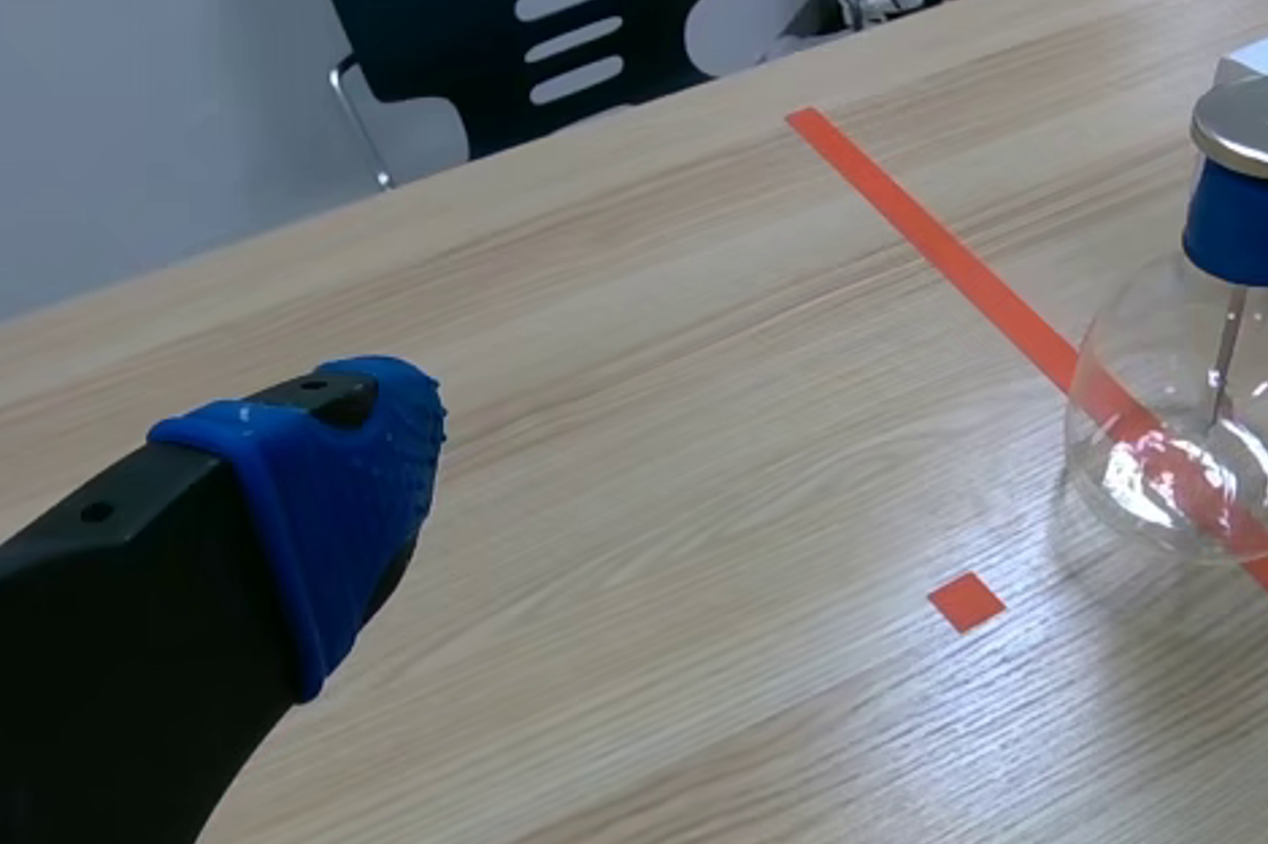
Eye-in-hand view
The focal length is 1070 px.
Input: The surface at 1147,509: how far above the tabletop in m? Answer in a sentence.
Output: It's 0.032 m up.
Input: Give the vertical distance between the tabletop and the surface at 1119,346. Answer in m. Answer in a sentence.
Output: It's 0.076 m up.
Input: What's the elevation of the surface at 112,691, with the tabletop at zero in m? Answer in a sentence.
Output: Its height is 0.258 m.
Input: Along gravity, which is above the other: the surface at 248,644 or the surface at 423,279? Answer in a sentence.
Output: The surface at 248,644 is higher.
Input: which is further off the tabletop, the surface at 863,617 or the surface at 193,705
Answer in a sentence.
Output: It's the surface at 193,705.
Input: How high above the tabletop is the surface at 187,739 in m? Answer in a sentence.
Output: It's 0.249 m up.
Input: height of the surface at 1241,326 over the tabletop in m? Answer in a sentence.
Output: Its height is 0.097 m.
